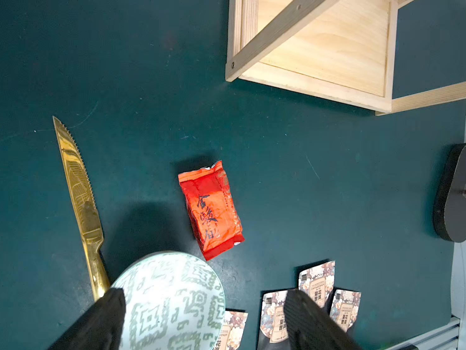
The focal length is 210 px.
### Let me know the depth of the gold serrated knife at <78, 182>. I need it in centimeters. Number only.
20.5

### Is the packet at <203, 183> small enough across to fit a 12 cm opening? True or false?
true

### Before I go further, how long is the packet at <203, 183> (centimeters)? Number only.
9.4

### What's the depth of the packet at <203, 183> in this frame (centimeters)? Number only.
23.4

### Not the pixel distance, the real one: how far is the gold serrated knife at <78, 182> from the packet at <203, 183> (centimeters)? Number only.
12.5

